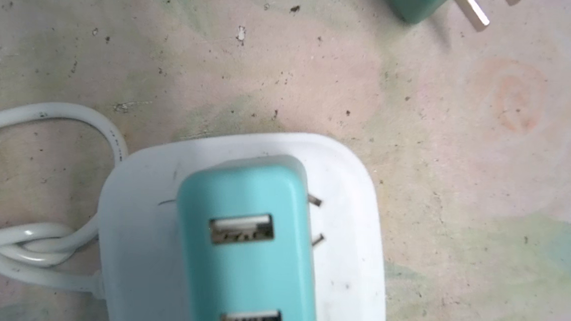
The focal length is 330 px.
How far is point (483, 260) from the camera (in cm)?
13.4
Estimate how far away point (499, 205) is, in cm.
13.1
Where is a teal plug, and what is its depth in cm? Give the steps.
Location: (240, 202)
Opposite edges: (187, 273), (311, 262)
Apparent span = sqrt((311 - 187)^2 + (273 - 262)^2) = 124 px
Real span ≈ 2.5 cm
Depth = focal length * real span / apparent span = 330 * 2.5 / 124 = 6.7 cm
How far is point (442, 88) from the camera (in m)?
0.13
